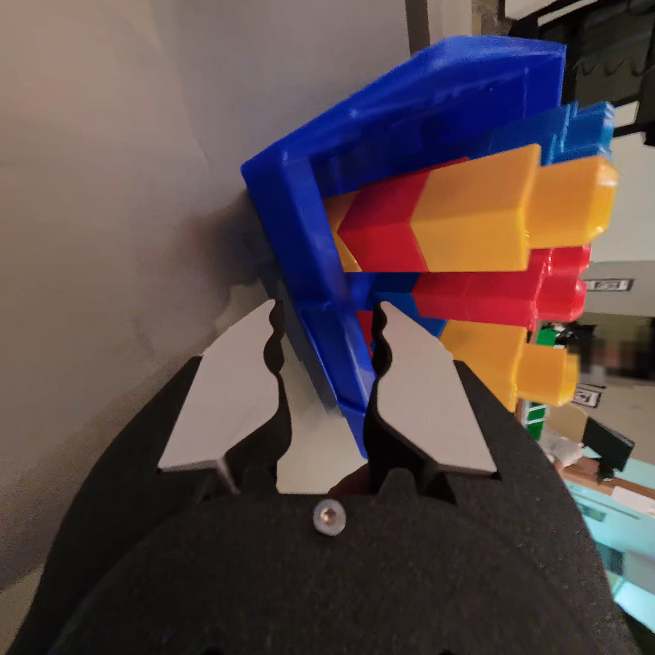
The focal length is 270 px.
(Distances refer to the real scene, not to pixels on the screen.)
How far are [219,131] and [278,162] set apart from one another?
0.184ft

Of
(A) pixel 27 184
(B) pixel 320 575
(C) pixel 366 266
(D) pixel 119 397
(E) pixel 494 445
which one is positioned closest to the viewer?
(B) pixel 320 575

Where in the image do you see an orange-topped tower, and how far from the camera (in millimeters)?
(496, 365), 163 millimeters

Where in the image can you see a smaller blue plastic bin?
[407, 117]

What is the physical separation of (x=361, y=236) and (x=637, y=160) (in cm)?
446.3

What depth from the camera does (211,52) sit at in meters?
0.120

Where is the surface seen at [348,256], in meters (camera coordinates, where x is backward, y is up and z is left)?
(-0.145, 0.037, -0.011)

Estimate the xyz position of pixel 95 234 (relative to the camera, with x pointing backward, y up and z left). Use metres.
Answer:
(-0.099, 0.033, 0.084)

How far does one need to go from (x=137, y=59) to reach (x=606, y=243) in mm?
4833

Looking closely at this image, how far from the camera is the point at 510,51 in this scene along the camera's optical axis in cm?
11.4

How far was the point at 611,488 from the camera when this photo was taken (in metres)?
3.016

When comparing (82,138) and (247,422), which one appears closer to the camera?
(247,422)

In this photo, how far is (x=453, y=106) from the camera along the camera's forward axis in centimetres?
20.4

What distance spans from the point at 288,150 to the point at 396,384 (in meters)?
0.085

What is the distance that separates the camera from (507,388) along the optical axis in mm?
163

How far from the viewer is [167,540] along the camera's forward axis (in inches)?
1.80

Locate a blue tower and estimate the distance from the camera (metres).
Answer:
[574,138], 0.154 metres

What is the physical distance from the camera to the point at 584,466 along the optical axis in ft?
9.636

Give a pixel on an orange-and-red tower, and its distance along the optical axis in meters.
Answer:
(461, 219), 0.100 meters

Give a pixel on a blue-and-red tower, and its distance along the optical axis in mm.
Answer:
(496, 294), 143 mm

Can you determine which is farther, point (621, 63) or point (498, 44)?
point (621, 63)

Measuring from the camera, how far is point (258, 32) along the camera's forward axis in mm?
135
